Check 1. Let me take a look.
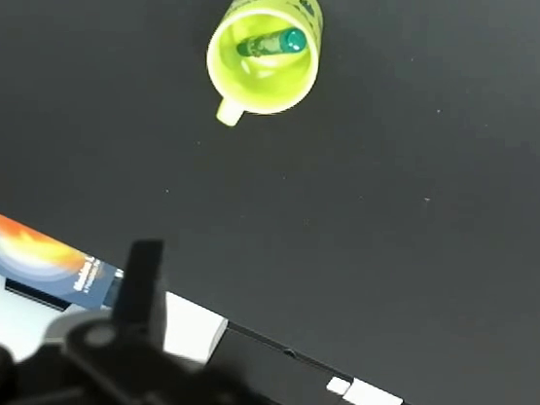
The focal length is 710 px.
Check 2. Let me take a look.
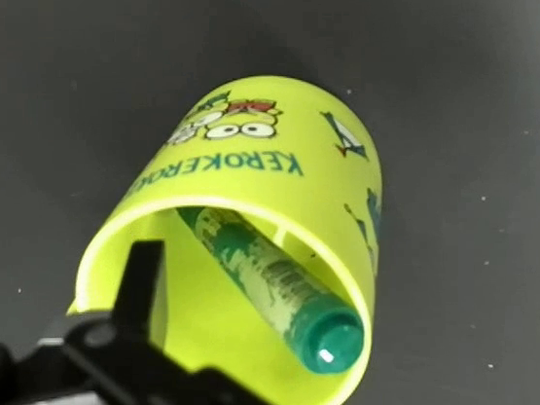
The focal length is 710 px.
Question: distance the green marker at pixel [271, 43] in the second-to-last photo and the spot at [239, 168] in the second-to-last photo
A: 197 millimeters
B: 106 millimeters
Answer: A

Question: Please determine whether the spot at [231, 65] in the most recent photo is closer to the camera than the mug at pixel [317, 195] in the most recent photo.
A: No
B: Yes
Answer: A

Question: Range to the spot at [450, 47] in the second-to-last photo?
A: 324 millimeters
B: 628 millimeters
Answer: B

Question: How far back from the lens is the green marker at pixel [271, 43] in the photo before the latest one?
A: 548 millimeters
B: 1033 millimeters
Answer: A

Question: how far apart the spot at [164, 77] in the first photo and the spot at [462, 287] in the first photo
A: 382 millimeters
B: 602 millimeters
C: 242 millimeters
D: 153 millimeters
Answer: A

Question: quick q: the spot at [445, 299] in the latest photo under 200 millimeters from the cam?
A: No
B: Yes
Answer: A

